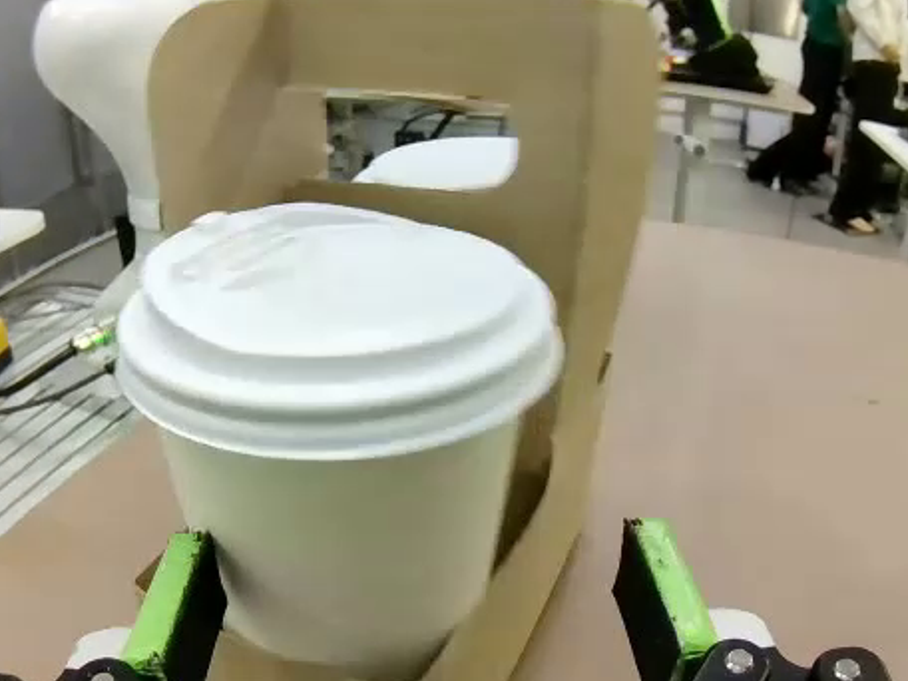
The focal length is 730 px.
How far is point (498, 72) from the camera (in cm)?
16.5
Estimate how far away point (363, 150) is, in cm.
234.6
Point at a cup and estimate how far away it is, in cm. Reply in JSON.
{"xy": [335, 363], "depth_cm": 11.5}
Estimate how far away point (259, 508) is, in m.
0.127
